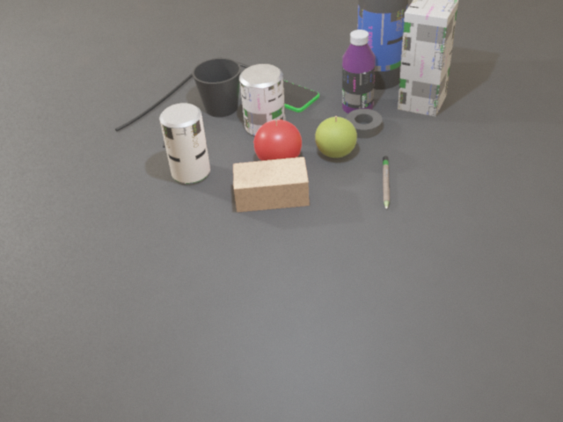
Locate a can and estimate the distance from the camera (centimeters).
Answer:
[185, 143], 105.1 centimeters

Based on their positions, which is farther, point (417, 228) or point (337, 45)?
point (337, 45)

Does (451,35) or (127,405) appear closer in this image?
(127,405)

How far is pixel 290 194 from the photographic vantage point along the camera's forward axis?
3.405ft

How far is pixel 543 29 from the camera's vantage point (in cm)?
141.8

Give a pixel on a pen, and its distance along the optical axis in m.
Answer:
(385,180), 1.078 m

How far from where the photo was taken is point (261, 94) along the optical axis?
113.2 cm

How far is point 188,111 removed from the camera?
41.53 inches

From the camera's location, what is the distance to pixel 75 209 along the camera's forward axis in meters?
1.081

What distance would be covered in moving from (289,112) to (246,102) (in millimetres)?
122

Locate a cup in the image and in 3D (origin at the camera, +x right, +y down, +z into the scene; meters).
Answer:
[222, 92], at (-0.107, -0.214, 1.206)

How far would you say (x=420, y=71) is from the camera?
116.6 centimetres

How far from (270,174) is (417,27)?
0.352 metres

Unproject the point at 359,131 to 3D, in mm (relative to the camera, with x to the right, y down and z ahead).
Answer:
(135, -138, 1169)

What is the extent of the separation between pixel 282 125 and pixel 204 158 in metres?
0.139

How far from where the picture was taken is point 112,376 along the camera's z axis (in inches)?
33.06

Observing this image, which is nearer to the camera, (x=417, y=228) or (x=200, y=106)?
(x=417, y=228)

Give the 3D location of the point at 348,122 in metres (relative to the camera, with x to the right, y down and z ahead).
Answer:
(0.111, -0.146, 1.115)

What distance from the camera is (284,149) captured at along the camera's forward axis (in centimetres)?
108.5

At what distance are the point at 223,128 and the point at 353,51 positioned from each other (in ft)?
0.879
